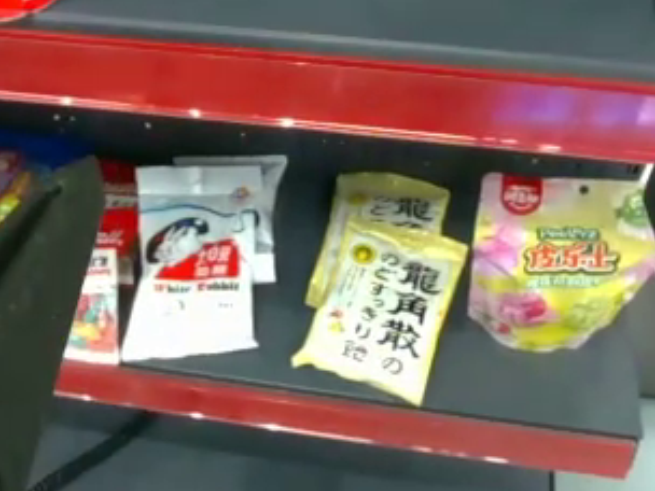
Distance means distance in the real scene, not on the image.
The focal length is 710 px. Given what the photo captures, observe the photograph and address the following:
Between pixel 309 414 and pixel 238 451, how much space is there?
39.1 cm

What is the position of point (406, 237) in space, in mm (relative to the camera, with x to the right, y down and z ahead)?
(85, -9, 780)

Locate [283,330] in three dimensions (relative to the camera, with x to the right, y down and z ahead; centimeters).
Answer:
(-4.5, 8.6, 73.2)

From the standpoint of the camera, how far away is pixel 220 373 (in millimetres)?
706

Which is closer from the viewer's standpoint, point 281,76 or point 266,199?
point 281,76

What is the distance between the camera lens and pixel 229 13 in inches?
15.16

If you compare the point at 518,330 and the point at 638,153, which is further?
the point at 518,330

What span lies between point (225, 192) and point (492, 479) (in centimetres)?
56.9

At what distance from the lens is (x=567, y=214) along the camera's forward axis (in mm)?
621

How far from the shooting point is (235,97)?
0.38 meters

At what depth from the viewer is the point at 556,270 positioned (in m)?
0.63

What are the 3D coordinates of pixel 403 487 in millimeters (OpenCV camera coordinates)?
(107, 339, 1024)

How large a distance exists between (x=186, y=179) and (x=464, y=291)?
325 millimetres

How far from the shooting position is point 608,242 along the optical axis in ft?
2.02

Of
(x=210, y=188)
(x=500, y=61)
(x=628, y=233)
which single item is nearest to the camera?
(x=500, y=61)

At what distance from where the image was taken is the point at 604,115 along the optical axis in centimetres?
35.8

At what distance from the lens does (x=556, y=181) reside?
0.63m

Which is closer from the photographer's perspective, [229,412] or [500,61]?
[500,61]

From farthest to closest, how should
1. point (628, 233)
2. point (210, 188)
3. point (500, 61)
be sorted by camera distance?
point (210, 188), point (628, 233), point (500, 61)

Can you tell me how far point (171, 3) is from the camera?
39.0 cm

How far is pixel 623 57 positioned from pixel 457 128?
8.9 cm

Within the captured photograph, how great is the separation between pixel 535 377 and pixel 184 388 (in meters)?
0.34

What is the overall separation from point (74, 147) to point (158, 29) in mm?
535
